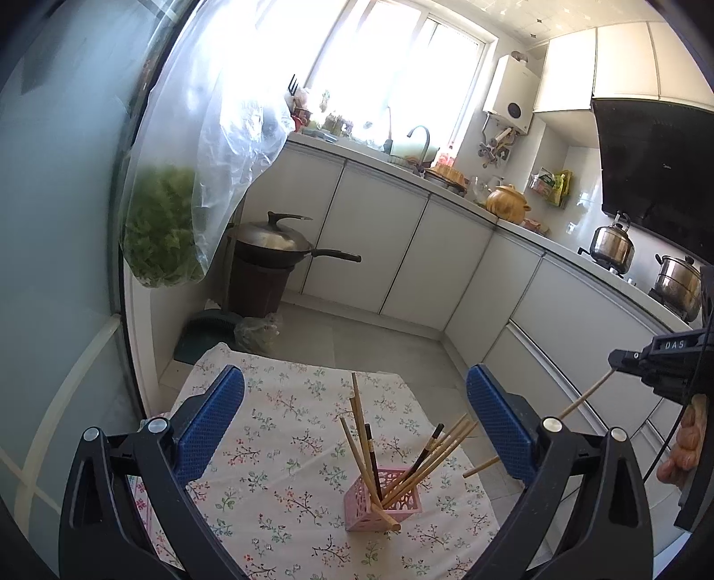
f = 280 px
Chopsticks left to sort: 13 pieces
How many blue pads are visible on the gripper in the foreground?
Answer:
There are two blue pads visible on the gripper.
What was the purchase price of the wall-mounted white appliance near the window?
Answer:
The price of that appliance cannot be determined from the photo.
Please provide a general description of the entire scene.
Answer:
The photo shows a bright kitchen with pale cabinets, a long counter beneath a window, and several pots and other items placed around the room. In the foreground, a pink basket holding chopsticks stands on a surface covered with a floral cloth, between the jaws of a gripper. A clear plastic bag of leafy greens hangs on the left, and part of a hand and a second dark device appear on the right.
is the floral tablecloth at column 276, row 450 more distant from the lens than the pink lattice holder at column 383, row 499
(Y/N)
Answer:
Y
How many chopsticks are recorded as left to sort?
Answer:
13 pieces.
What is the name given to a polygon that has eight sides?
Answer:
A polygon with eight sides is called an octagon.
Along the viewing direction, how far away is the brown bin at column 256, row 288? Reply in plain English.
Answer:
The distance between the camera and the brown bin at column 256, row 288 comes out to 38.1 inches.
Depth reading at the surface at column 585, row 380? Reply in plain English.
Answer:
Along the camera's viewing axis, the surface at column 585, row 380 is 23.9 inches out.
